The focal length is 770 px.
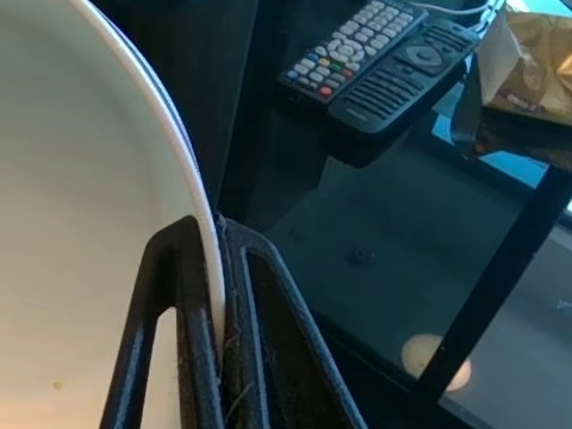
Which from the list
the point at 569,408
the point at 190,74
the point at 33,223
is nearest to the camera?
the point at 33,223

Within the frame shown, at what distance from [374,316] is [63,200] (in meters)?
0.354

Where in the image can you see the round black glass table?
(360, 234)

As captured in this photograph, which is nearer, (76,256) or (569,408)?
(76,256)

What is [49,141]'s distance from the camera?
0.513ft

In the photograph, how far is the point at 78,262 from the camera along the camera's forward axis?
0.164 m

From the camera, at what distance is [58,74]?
15.0cm

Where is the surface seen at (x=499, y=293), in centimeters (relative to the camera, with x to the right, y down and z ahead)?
(13.5, 5.3, 52.7)

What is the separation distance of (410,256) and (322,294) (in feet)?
0.248

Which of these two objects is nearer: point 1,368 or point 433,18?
point 1,368

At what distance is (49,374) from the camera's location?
0.169 meters

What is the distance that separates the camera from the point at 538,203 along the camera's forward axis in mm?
601

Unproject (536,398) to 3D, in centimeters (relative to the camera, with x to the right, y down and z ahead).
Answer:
(14.3, 10.9, 47.4)

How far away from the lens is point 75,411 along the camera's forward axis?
166 millimetres

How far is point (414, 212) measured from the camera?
22.42 inches

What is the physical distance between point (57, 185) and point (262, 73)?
50.6 cm

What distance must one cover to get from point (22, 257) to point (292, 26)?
0.576m

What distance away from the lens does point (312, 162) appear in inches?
23.08
